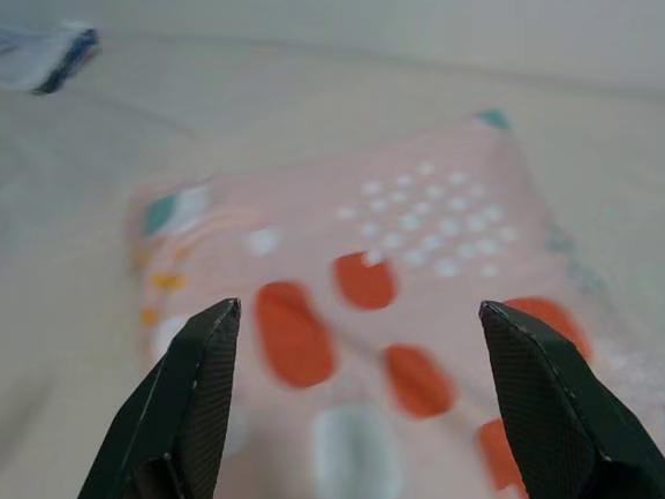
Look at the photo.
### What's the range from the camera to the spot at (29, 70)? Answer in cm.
79.4 cm or so.

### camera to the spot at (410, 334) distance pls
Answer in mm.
The camera is 283 mm from the spot at (410, 334).

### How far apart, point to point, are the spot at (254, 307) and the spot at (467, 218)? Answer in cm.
Approximately 16.9 cm.

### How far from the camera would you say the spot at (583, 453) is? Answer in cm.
Estimated at 7.0 cm.

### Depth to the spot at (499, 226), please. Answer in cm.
I'd estimate 34.9 cm.

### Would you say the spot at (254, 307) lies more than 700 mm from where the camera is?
no

